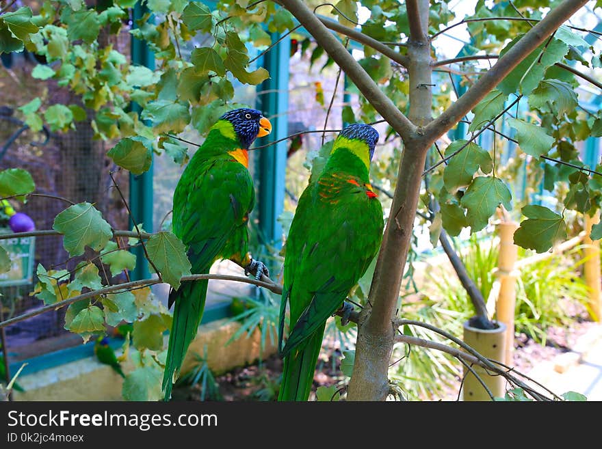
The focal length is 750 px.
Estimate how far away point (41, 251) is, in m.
2.997
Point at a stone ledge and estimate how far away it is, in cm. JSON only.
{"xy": [111, 382], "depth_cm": 311.0}
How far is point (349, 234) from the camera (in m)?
1.775
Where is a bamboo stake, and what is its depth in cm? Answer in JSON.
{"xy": [507, 284], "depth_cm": 331.3}
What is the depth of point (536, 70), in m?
1.641
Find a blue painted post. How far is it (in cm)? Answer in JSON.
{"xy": [144, 179], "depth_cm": 317.0}
